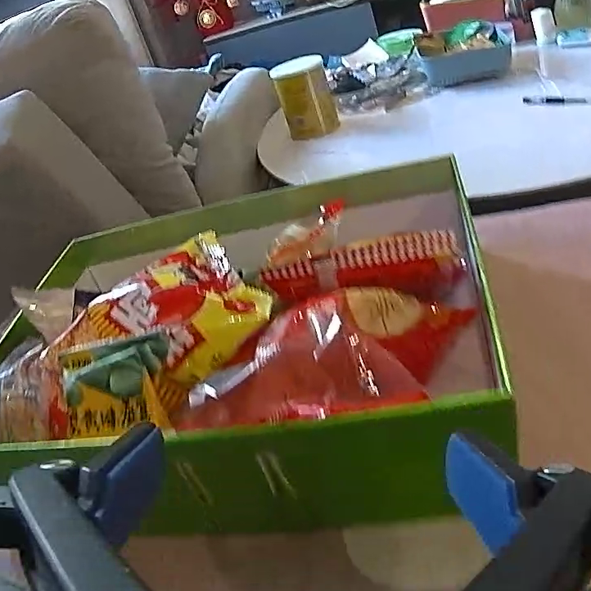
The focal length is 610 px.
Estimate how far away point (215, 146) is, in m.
0.84
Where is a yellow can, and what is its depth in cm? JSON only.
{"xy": [300, 80], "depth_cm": 88.4}
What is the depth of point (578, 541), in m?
0.07
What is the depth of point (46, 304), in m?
0.33
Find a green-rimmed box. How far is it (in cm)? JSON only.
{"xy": [369, 464], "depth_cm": 21.7}
